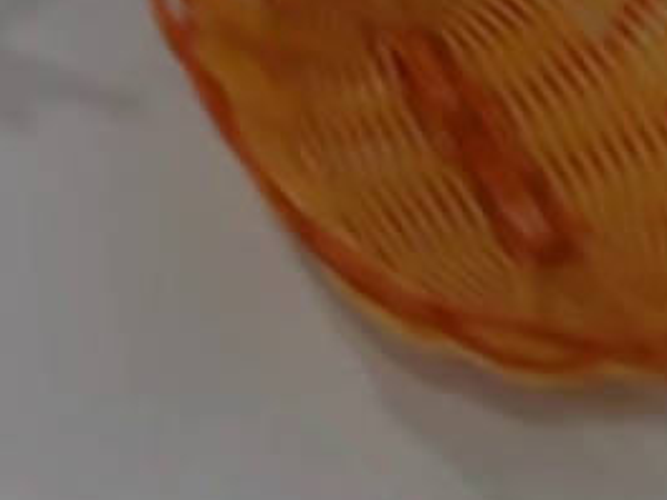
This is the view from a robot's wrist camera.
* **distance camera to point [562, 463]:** 12 in
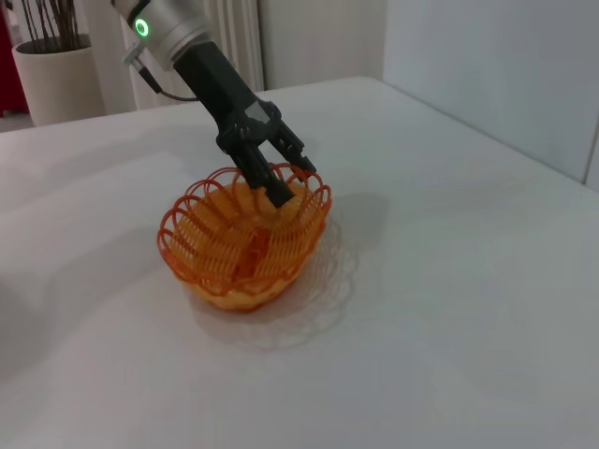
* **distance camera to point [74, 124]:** 30 in
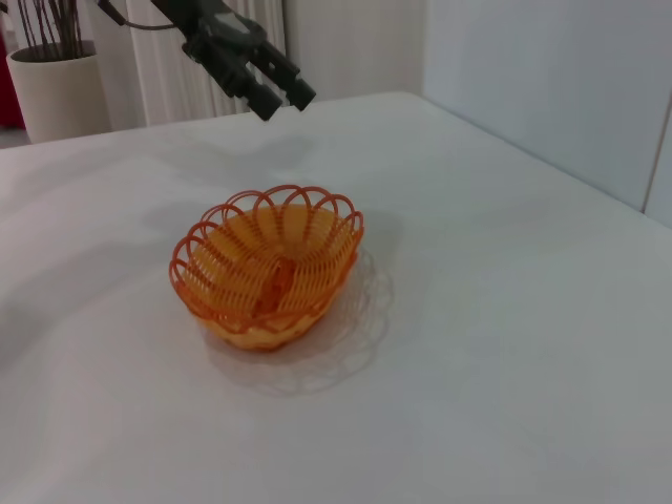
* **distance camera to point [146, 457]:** 13 in
